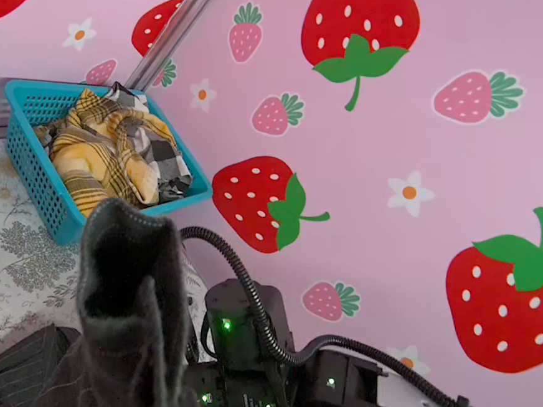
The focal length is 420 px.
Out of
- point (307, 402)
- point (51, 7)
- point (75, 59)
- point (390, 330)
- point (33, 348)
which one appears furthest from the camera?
point (390, 330)

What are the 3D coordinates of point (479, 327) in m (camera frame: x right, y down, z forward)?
(0.284, 0.163, 0.708)

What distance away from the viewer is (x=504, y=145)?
652mm

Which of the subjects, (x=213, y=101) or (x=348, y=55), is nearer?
(x=348, y=55)

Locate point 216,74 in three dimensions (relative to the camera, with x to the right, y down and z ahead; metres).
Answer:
(-0.109, -0.230, 0.783)

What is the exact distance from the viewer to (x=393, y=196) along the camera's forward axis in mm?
713

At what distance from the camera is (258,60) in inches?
29.46

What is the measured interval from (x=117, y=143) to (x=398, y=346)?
552 mm

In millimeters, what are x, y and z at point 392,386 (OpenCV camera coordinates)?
(98, 148, 415)

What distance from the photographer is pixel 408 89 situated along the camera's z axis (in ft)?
2.221

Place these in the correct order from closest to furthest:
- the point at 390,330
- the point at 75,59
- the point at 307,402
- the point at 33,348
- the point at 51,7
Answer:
the point at 307,402 → the point at 33,348 → the point at 51,7 → the point at 75,59 → the point at 390,330

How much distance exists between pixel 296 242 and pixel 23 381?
1.599 ft

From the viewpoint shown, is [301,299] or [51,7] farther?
[301,299]

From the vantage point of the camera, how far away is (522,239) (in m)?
0.668

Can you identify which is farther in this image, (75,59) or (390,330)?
(390,330)

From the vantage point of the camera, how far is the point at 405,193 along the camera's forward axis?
706 mm

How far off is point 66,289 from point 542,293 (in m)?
0.649

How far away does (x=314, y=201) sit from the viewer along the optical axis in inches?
29.84

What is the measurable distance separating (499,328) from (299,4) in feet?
1.774

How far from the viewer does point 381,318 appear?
755mm

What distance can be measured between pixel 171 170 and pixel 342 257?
1.050 feet

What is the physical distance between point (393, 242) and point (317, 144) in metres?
0.186

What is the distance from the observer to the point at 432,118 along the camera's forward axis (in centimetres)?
67.3
